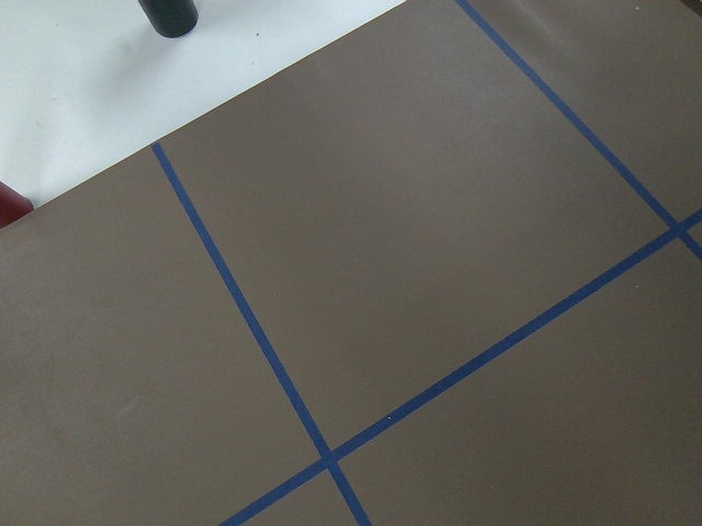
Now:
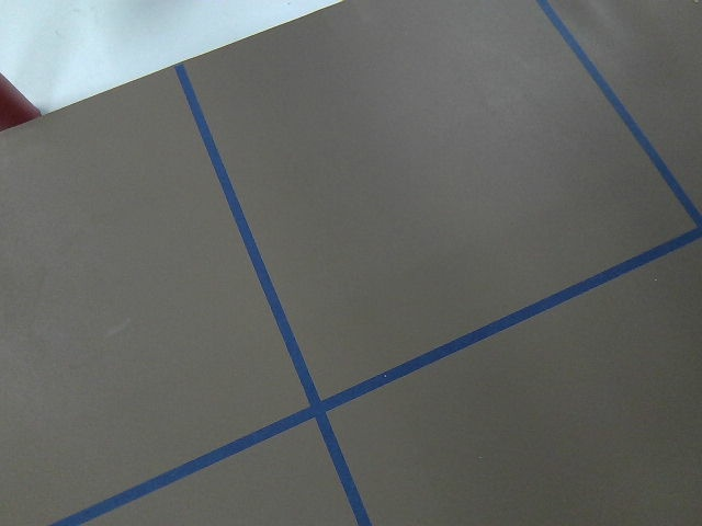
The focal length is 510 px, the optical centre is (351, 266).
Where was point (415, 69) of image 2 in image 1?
[378, 114]
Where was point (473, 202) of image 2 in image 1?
[450, 235]
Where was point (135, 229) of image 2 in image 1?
[133, 308]
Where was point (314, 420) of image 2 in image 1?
[327, 471]
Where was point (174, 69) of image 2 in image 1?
[151, 148]
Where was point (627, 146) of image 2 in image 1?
[592, 158]
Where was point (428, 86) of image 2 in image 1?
[392, 128]
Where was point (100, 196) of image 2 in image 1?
[96, 281]
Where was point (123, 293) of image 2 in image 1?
[129, 371]
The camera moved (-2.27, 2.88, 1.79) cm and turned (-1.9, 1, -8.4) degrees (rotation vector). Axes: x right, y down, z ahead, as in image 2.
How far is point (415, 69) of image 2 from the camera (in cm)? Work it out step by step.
Same point in image 1: (378, 114)
Lens distortion: small
Corrected for the turn = (378, 114) rotated by (1.9, -1, 8.4) degrees = (393, 101)
Disparity in y = 101 - 69 = 32 px
Pixels from centre = 101 - 266 = -165 px
Depth = (focal length * move down - pixels from centre * move ahead) / disparity = (510 * 2.88 - (-165) * 1.79) / 32 = (1468.8 - (-295.35)) / 32 = 1764.15 / 32 = 55.1 cm
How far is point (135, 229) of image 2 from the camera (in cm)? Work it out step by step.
Same point in image 1: (133, 308)
Lens distortion: small
Corrected for the turn = (133, 308) rotated by (1.9, -1, 8.4) degrees = (120, 258)
Disparity in y = 258 - 229 = 29 px
Pixels from centre = 258 - 266 = -8 px
Depth = (focal length * move down - pixels from centre * move ahead) / disparity = (510 * 2.88 - (-8) * 1.79) / 29 = (1468.8 - (-14.32)) / 29 = 1483.12 / 29 = 51.1 cm
